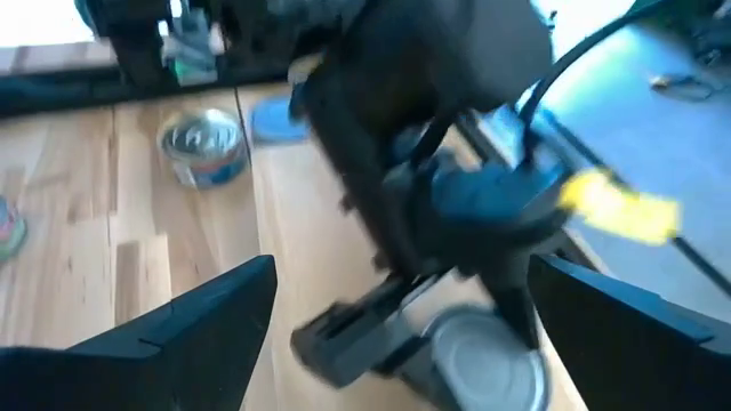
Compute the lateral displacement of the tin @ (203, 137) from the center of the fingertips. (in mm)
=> 190 mm to the left
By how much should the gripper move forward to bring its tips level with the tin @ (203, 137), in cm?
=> 30.1 cm
